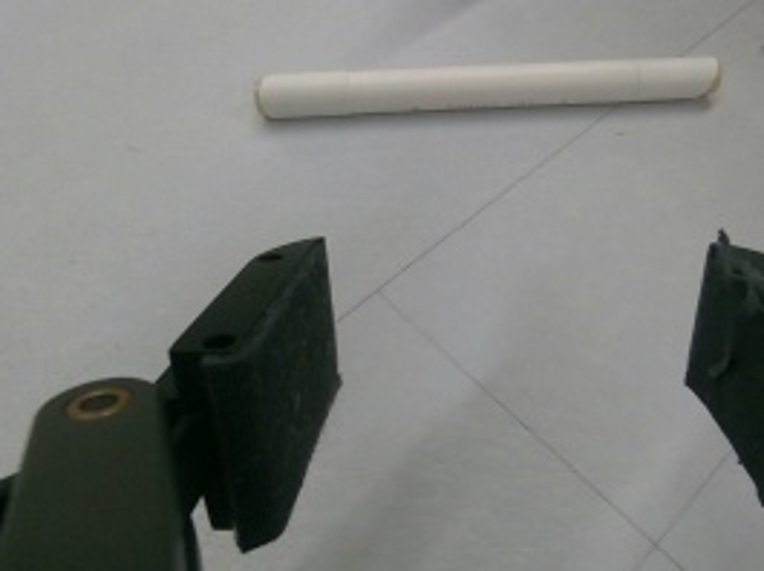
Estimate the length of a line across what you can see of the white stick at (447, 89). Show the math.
Actual span ≈ 14.4 cm
Endpoints: (255, 98), (718, 77)
Span in pixels = √((718 - 255)² + (98 - 77)²) = 463 px
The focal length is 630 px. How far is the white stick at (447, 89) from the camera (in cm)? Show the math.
Depth = focal length · actual span / span in pixels = 630 · 14.4 / 463 = 19.6 cm
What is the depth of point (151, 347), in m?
0.155
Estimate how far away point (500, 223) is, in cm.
17.8
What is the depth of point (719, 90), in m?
0.209
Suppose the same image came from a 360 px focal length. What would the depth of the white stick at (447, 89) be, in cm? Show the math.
Depth = focal length · actual span / span in pixels = 360 · 14.4 / 463 = 11.2 cm
